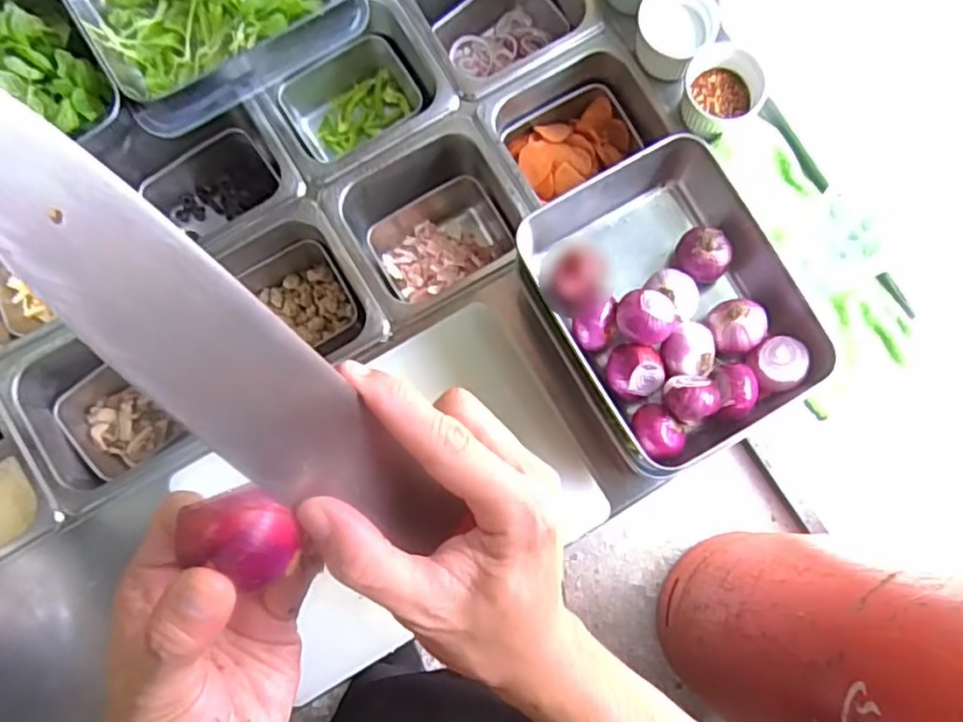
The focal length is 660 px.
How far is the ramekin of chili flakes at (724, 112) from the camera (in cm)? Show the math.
Opposite edges: (715, 43), (715, 138)
Actual size ≈ 9.5 cm
Size in the image = 138 - 43 = 95 px
Distance from the camera = focal length × actual size / size in the image = 660 × 9.5 / 95 = 66.0 cm
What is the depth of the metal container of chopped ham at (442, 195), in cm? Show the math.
Opposite edges: (360, 259), (514, 171)
Actual size ≈ 18.7 cm
Size in the image = √((514 - 360)² + (259 - 171)²) = 177 px
Distance from the camera = focal length × actual size / size in the image = 660 × 18.7 / 177 = 69.7 cm
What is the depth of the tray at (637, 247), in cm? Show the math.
Opposite edges: (586, 182), (743, 438)
Actual size ≈ 26.6 cm
Size in the image = √((743 - 586)² + (438 - 182)²) = 300 px
Distance from the camera = focal length × actual size / size in the image = 660 × 26.6 / 300 = 58.5 cm
